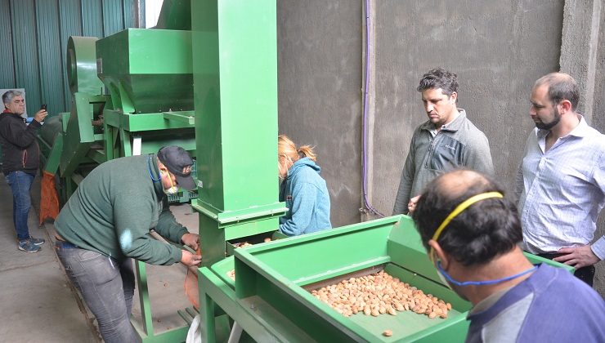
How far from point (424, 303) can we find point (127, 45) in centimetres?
210

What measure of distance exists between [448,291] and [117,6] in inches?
417

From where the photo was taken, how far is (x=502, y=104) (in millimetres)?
3391

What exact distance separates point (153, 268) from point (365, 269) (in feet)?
9.94

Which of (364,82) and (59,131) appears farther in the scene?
(59,131)

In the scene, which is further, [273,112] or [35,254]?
[35,254]

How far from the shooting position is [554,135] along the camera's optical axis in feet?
7.33

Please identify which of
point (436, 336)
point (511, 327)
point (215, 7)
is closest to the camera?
point (511, 327)

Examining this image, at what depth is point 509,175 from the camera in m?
3.36

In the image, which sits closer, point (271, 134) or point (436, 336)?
point (436, 336)

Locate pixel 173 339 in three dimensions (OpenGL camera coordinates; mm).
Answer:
(-824, -1075, -3172)

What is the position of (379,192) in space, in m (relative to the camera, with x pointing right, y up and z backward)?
(0.72, -0.19, -4.60)

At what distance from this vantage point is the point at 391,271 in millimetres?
2312

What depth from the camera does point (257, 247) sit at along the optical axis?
188 centimetres

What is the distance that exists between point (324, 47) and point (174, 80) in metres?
2.51

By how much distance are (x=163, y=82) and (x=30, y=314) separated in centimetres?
225

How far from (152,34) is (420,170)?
170cm

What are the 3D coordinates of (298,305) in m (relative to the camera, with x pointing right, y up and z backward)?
(-0.01, -0.42, -1.56)

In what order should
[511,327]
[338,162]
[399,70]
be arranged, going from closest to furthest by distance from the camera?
[511,327] < [399,70] < [338,162]

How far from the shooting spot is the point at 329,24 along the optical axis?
199 inches

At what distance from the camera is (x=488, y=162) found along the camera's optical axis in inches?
102

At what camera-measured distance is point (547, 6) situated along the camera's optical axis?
3.04 metres

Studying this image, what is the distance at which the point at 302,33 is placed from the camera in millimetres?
5555
